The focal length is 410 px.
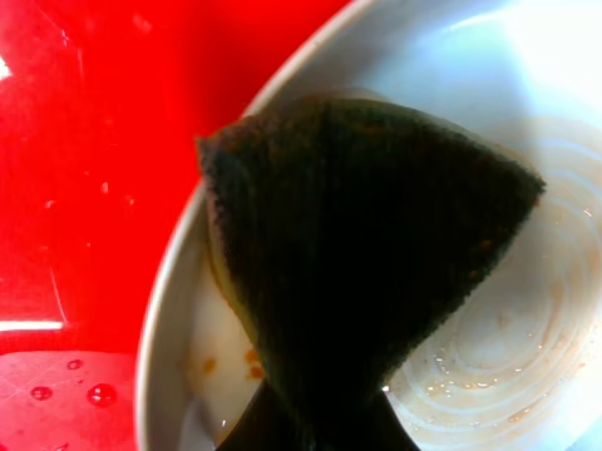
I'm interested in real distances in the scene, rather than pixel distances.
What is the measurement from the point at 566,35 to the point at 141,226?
10.0 cm

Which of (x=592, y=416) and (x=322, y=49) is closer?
(x=322, y=49)

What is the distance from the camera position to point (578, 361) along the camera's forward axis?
0.428ft

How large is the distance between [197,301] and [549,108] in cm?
9.4

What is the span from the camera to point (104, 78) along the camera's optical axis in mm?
73

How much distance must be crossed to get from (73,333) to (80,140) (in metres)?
0.04

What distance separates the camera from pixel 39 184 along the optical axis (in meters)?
0.07

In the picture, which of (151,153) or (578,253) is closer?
(151,153)

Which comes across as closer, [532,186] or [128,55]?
[128,55]

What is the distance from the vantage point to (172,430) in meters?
0.10

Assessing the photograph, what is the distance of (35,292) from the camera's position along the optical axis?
0.08 meters

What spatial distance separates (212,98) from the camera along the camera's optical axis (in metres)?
0.08

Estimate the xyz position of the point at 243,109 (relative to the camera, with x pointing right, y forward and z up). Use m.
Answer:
(-0.011, 0.081, 0.023)

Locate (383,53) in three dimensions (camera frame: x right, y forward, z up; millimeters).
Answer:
(17, 81, 35)

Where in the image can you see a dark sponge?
(358, 251)

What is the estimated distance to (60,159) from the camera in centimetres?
7.5

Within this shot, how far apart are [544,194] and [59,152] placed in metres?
0.11

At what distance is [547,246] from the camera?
11.0 cm
